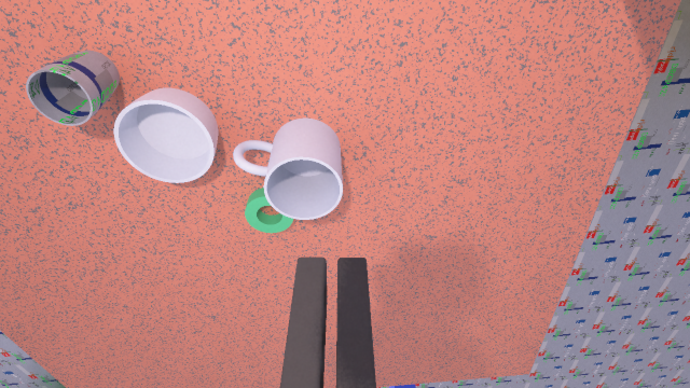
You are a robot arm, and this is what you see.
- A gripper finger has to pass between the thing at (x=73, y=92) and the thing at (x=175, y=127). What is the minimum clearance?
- 1.5 cm
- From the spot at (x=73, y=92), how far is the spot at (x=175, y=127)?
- 9.4 cm
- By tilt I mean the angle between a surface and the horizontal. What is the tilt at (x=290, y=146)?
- 90 deg
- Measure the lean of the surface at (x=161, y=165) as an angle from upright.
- 7 deg
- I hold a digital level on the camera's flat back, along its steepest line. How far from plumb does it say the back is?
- 52 deg
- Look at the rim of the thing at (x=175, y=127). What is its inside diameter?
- 8.8 cm
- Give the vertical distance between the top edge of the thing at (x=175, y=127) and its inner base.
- 3.6 cm
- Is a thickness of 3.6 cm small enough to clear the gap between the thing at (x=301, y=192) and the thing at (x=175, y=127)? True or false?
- false
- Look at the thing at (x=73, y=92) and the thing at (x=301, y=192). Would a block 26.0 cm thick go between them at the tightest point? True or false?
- false
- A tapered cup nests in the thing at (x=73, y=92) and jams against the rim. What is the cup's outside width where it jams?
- 4.7 cm
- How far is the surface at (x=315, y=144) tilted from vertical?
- 0 deg
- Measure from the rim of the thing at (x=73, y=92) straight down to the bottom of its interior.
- 6.4 cm
